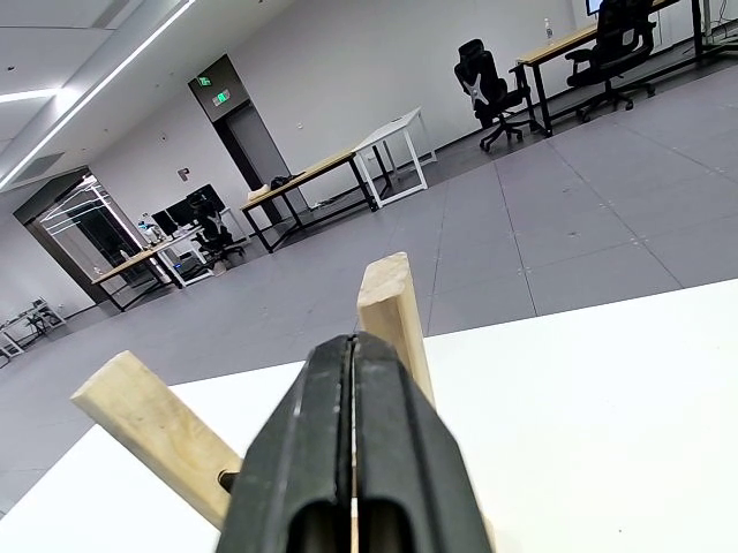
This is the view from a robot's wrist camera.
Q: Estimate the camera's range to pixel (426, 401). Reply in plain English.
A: Relative to the camera, pixel (426, 401) sits at a depth of 7.0 cm.
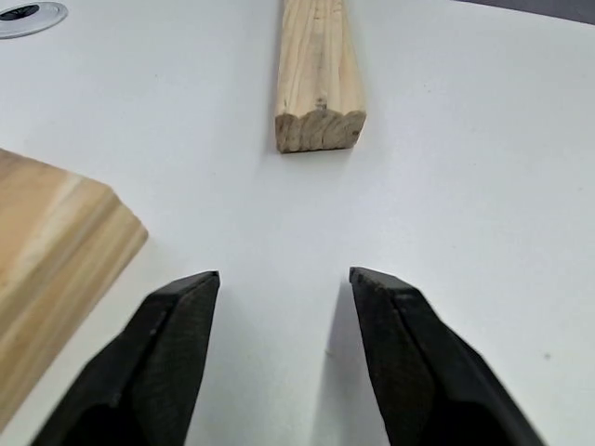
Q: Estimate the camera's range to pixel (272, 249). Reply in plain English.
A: Relative to the camera, pixel (272, 249) sits at a depth of 11.6 cm.
